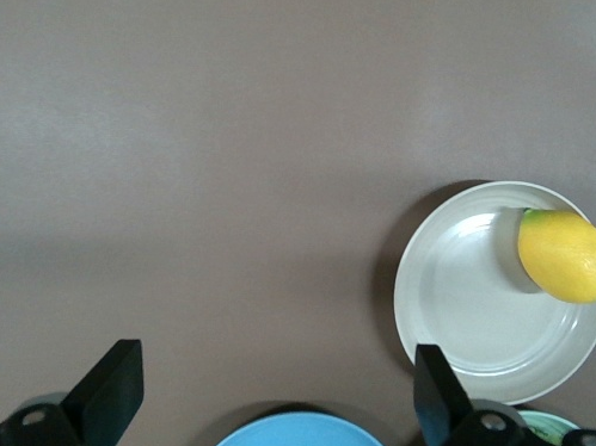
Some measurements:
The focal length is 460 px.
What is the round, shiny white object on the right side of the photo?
A white plate

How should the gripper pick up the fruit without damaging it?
Close the fingers gently around its middle and lift it straight up without squeezing hard.

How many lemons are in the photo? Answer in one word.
One

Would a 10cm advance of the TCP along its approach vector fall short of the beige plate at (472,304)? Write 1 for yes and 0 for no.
1

